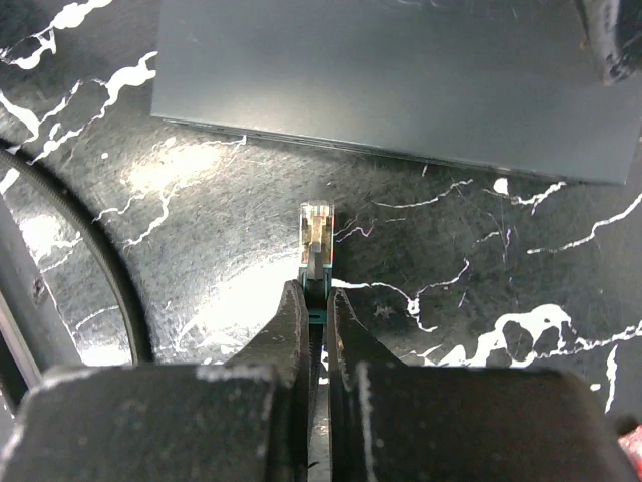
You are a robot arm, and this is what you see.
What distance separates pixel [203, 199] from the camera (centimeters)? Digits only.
16.2

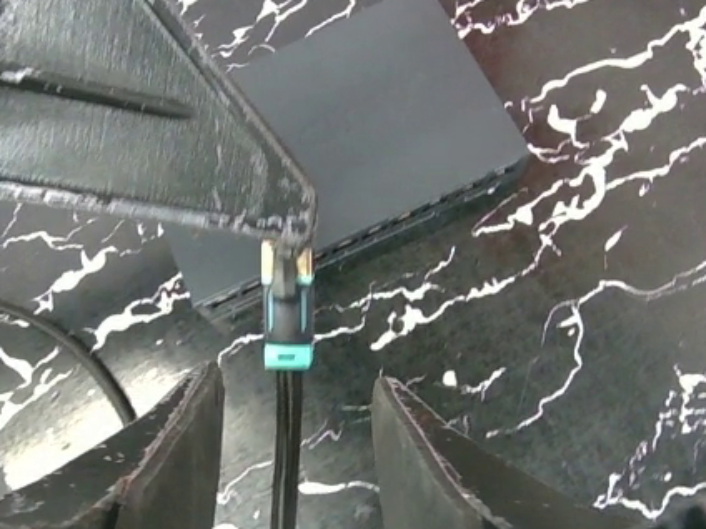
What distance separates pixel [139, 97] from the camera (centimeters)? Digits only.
12.8

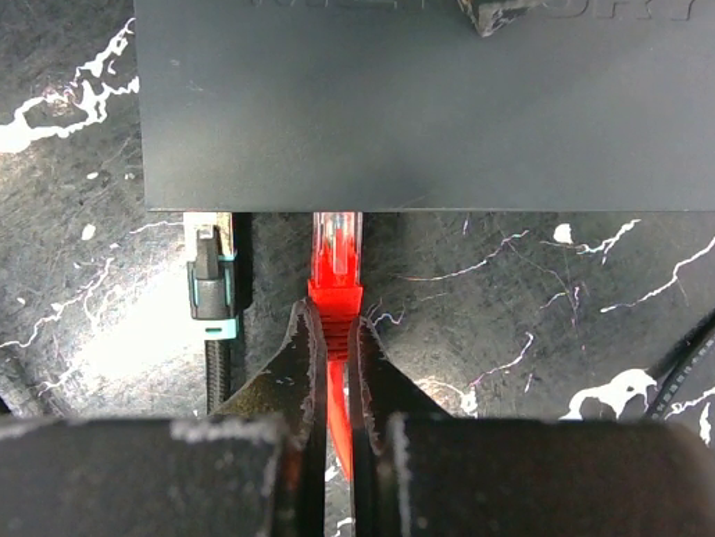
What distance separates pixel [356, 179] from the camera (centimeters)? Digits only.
12.4

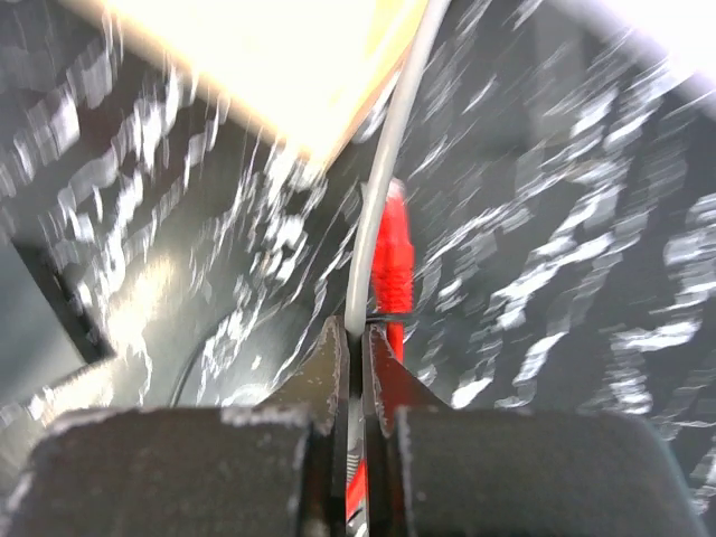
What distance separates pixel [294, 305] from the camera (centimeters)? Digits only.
33.5

